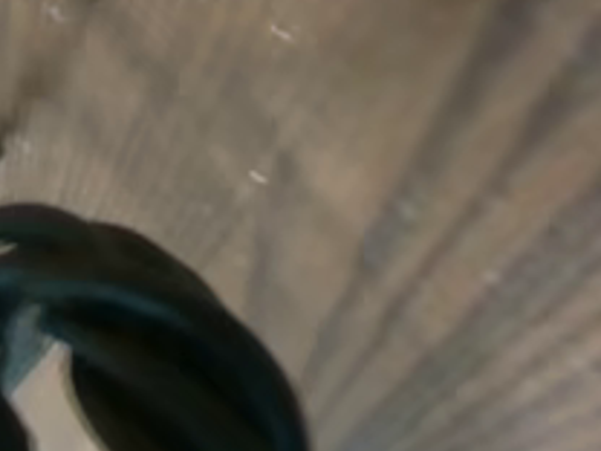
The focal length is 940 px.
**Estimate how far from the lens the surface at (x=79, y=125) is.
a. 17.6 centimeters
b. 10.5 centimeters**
a

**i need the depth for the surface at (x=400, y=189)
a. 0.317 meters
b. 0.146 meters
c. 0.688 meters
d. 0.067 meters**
b

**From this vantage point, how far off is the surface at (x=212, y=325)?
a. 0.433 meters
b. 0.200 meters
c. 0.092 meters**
c

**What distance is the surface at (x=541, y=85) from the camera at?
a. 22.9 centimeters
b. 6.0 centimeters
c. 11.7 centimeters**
c

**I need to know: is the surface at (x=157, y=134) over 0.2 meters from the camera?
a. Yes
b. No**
b

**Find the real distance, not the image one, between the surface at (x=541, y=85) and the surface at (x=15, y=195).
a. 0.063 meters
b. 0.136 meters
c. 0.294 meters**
b

